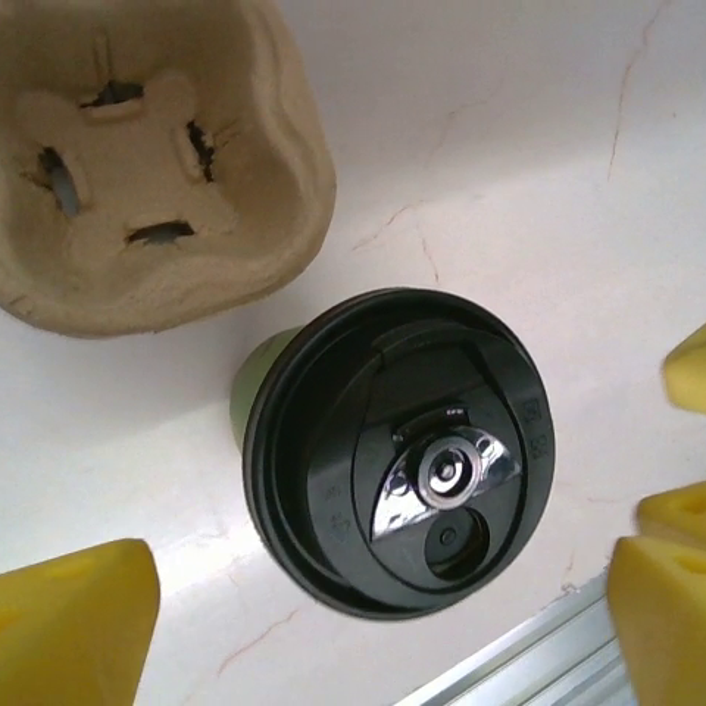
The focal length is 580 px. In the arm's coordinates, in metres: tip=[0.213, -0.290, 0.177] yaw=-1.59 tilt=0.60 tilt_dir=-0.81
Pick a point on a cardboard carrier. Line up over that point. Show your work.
Cardboard carrier: pixel (106, 146)
Where the gripper would land: (304, 503)
Offset right in the image ≈ -0.037 m
Offset up in the image ≈ 0.101 m
Image right, in the arm's axes = (cos(yaw), sin(yaw)) = (cos(-1.59), sin(-1.59)) = (-0.019, -1.000)
Image up, in the arm's axes = (-sin(yaw), cos(yaw)) = (1.000, -0.019)
Move = offset right · image right + offset up · image up = -0.037 · (-0.019, -1.000) + 0.101 · (1.000, -0.019) = (0.102, 0.035) m
Goal = tip + move = (0.213, -0.290) + (0.102, 0.035) = (0.315, -0.255) m
Distance to move = √(0.102² + 0.035²) = 0.108 m
Lined up before moving (within 0.02 m)? 0.108 ≥ 0.02, so no
